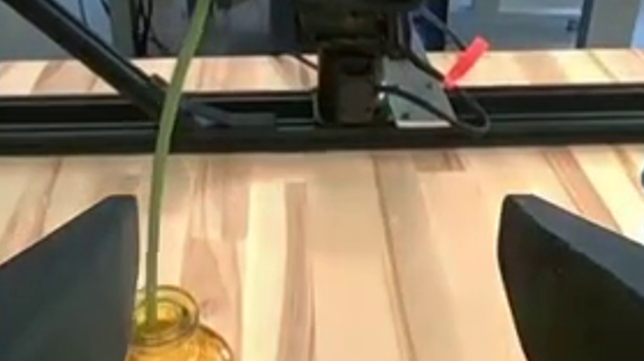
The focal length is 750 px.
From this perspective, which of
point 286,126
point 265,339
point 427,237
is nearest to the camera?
point 265,339

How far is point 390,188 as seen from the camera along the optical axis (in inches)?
23.18

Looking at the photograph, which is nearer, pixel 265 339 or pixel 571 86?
pixel 265 339

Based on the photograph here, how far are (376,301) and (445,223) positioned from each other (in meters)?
0.10

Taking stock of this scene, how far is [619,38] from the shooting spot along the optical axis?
1.67m

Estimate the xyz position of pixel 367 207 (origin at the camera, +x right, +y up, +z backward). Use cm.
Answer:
(3.2, -1.9, -56.8)

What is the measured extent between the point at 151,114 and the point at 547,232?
0.55 m

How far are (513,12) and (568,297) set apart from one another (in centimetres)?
292.3

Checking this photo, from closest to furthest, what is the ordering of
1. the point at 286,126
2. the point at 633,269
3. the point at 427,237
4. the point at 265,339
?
the point at 633,269 < the point at 265,339 < the point at 427,237 < the point at 286,126

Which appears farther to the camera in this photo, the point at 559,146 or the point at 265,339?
the point at 559,146

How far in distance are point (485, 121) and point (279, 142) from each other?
0.17 m

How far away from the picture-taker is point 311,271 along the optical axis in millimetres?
508

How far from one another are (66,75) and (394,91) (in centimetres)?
33.9

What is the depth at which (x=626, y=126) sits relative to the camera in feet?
2.10

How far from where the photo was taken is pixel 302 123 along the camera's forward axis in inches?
25.19

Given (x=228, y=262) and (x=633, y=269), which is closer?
(x=633, y=269)

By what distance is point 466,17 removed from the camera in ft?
9.16

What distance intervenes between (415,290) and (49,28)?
1.094 feet

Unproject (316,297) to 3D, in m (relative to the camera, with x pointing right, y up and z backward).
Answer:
(-0.005, -0.073, -0.487)

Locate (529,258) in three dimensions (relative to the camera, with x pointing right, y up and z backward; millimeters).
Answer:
(27, -10, -102)

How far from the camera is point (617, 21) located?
1.64m

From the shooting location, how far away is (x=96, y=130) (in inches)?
24.55

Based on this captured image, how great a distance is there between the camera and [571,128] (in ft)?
2.10
